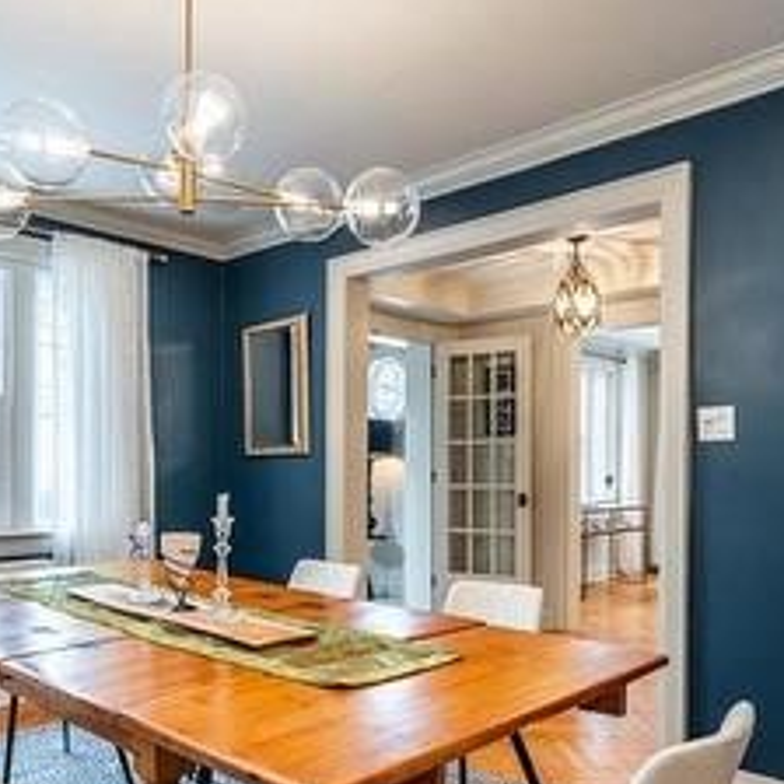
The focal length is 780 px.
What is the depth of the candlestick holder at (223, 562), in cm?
206.9
